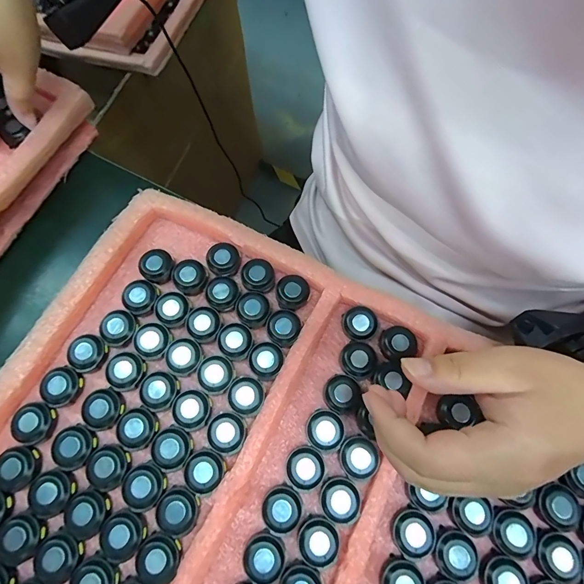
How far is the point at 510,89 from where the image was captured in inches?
6.82

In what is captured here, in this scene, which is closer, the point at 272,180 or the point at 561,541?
the point at 561,541

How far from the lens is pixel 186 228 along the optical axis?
33.3 cm

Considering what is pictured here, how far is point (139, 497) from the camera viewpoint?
0.823 ft

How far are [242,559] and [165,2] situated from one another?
0.693m

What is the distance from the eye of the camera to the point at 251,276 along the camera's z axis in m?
0.304

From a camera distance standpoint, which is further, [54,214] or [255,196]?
[255,196]

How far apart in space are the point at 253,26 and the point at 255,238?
4.849 ft

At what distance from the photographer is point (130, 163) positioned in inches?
23.69

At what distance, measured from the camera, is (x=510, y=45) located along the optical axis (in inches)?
6.42

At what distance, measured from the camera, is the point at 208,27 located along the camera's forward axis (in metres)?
0.700

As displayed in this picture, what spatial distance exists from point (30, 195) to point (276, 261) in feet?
0.811

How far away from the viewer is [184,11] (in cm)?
52.4

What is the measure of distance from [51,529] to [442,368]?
29.1 centimetres

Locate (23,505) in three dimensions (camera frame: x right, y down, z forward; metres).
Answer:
(-0.198, 0.157, 0.259)

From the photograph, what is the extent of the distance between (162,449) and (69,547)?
86 millimetres

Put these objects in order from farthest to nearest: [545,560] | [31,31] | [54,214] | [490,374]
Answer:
[54,214]
[31,31]
[545,560]
[490,374]

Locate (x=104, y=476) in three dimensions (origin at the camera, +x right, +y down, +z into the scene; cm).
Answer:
(-13.5, 13.3, 25.4)

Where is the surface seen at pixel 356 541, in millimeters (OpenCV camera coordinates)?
(44, 172, 243)

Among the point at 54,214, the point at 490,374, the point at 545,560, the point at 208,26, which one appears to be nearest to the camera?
the point at 490,374

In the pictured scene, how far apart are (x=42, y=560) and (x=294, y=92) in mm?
1647

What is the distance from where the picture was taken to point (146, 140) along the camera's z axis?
609 millimetres
